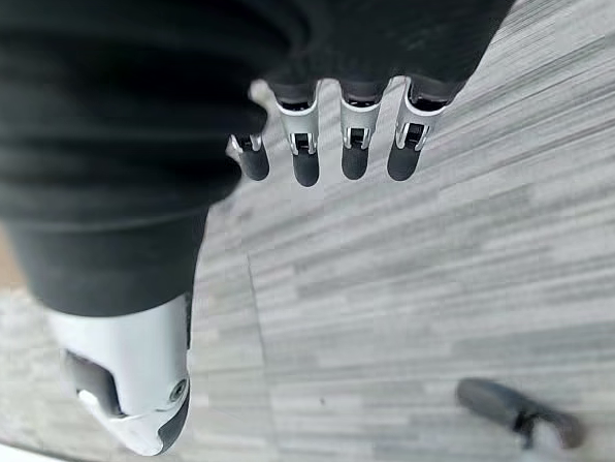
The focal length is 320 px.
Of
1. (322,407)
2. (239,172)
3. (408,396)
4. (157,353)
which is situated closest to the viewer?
(239,172)

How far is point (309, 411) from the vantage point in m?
0.744

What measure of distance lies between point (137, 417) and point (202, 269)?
862mm

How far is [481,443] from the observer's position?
22.13 inches

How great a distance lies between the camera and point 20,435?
5.751 ft

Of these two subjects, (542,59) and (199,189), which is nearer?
(199,189)

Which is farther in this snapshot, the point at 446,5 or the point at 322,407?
the point at 322,407

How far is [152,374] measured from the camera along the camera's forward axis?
139mm

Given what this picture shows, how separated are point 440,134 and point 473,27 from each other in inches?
24.29

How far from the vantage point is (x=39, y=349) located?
163.0 centimetres

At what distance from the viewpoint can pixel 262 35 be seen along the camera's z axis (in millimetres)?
66

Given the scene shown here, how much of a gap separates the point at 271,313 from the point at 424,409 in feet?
1.308

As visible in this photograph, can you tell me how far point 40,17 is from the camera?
4.6cm

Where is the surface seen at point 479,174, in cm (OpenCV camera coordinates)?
(30.4, -10.0, 60.2)

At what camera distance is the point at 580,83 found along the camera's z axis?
53.7 centimetres

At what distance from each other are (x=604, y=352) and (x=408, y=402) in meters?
0.319

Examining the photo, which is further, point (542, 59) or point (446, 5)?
point (542, 59)

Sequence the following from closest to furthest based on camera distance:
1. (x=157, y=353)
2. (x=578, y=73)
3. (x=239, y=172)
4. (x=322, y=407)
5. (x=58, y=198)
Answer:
(x=58, y=198)
(x=239, y=172)
(x=157, y=353)
(x=578, y=73)
(x=322, y=407)

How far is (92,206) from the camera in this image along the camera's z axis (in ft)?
0.201

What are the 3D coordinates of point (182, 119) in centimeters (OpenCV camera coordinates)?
(-2.4, -2.1, 6.2)

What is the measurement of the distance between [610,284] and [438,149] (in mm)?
340

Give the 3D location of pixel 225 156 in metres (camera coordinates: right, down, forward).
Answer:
(-0.020, -0.018, 0.079)

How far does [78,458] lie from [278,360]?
1.270 meters
